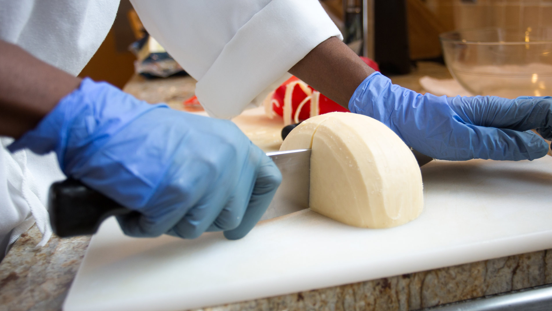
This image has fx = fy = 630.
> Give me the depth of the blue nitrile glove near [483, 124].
I'd say 58.6 cm.
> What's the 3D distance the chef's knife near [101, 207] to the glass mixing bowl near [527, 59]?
55.3 cm or so.
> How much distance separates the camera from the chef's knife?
Around 42.0 cm.
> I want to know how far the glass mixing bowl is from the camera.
Looks like 77.5 cm.
